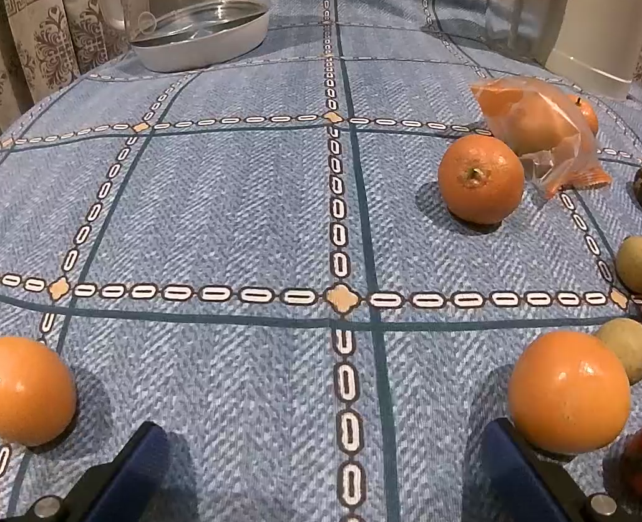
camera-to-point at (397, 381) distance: 0.117 metres
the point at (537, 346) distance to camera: 0.098 metres
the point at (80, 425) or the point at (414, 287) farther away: the point at (414, 287)
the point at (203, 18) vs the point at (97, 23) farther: the point at (97, 23)
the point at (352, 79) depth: 0.267 metres
